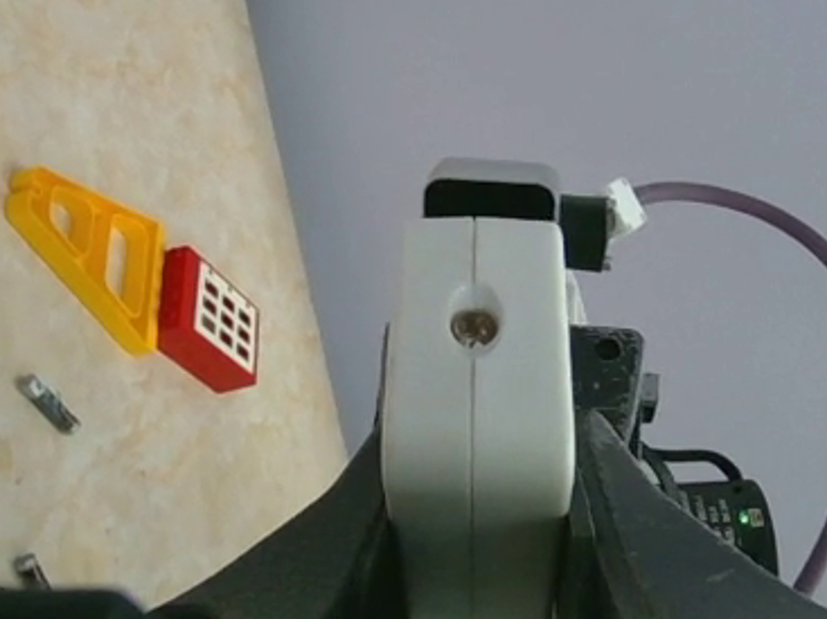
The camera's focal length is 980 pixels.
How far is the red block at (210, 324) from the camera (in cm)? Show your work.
True span ≈ 8.1 cm
Opposite edges: (205, 384), (215, 270)
Apparent span = √((215 - 205)² + (384 - 270)²) = 114 px
Distance = focal length · true span / apparent span = 980 · 8.1 / 114 = 69.6 cm
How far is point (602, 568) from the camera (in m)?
0.095
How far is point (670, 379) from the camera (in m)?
0.895
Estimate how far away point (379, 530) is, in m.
0.101
